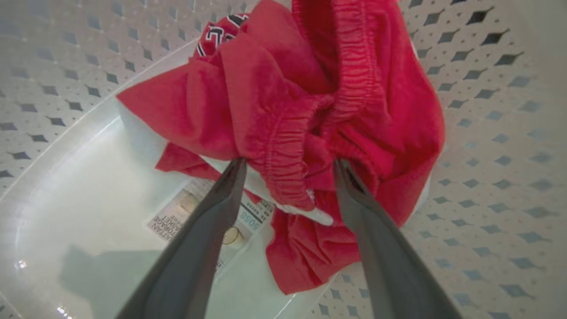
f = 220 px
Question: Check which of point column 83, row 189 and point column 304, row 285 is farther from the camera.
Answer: Point column 304, row 285.

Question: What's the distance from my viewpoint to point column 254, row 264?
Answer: 16.0cm.

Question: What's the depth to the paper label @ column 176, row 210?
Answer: 14.4cm.

